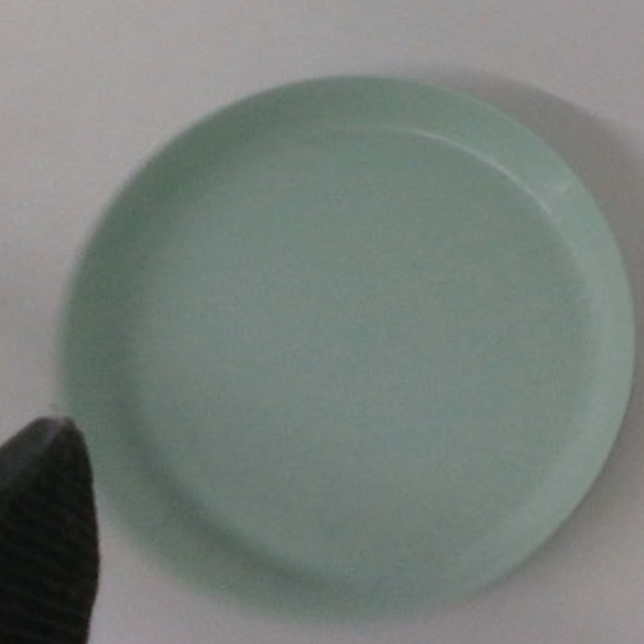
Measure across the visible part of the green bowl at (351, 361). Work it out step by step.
Physical size ≈ 18.7 cm
Edge pixels: (62, 346), (632, 346)
Size in pixels = 632 - 62 = 570 px
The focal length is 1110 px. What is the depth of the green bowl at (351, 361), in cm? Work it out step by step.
Distance = focal length * physical size / size in pixels = 1110 * 18.7 / 570 = 36.4 cm
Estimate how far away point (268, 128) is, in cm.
40.8
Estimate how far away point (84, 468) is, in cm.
11.5
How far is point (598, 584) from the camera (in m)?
0.333
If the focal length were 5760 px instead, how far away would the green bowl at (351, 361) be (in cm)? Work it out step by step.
Distance = focal length * physical size / size in pixels = 5760 * 18.7 / 570 = 189.0 cm
